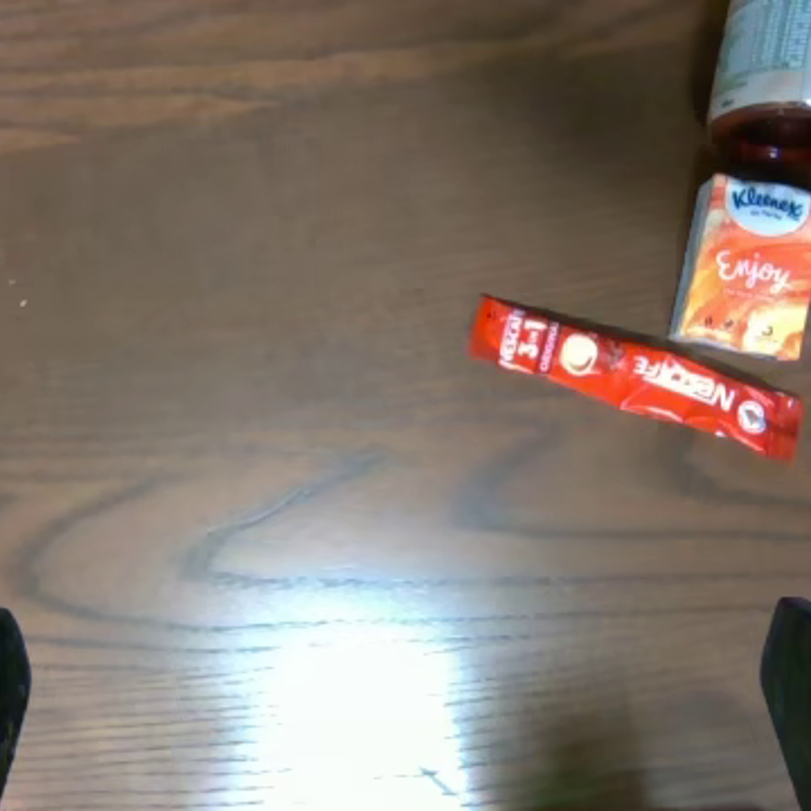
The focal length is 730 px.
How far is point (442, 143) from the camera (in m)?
0.36
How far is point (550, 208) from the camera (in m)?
0.35
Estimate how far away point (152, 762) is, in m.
0.37
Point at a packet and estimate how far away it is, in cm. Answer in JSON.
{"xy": [751, 262], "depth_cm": 31.1}
